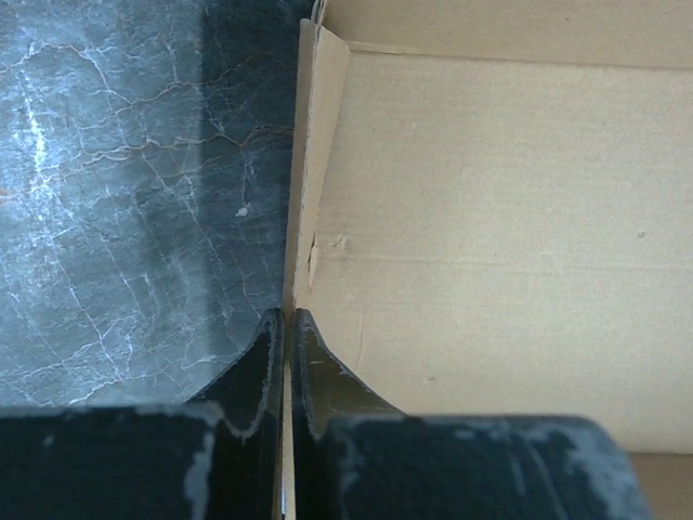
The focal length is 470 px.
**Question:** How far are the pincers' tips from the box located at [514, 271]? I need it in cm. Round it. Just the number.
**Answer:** 13

